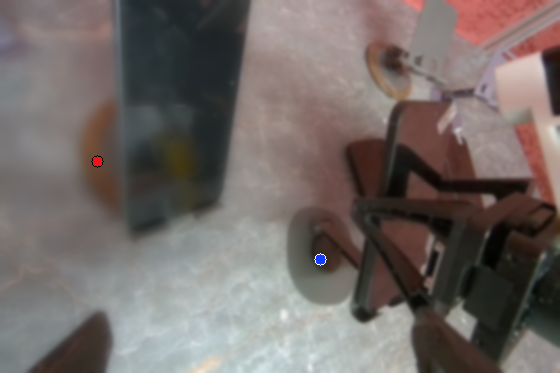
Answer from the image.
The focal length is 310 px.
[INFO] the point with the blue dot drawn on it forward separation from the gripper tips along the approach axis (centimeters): 14.8
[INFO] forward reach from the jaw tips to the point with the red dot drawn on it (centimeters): 12.6
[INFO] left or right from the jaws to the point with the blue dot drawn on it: right
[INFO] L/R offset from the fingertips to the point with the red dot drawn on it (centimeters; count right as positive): -11.1
